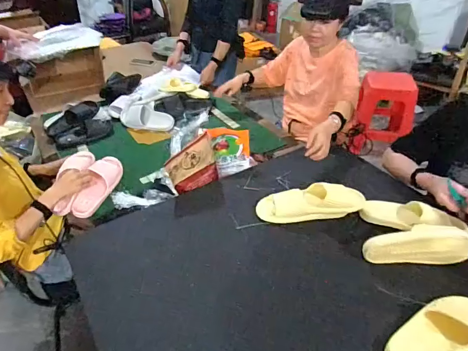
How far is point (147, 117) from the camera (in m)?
1.702
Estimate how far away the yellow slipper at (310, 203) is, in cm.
101.9
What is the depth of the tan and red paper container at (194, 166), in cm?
118.9
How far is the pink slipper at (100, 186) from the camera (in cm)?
120.0
